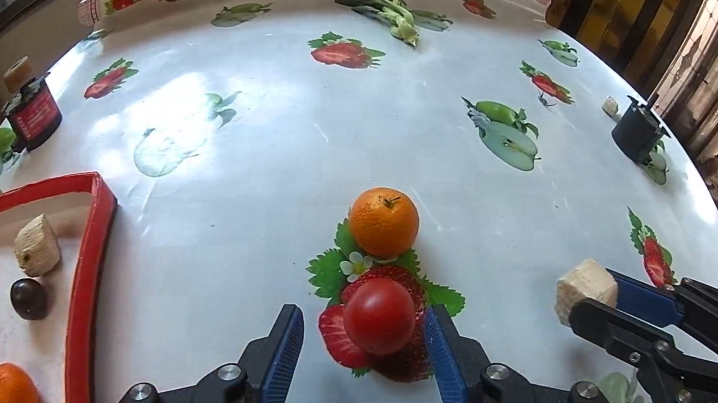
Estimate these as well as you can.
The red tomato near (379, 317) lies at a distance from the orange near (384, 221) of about 47 mm.
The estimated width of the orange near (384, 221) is 35 mm.
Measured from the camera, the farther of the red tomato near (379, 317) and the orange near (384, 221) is the orange.
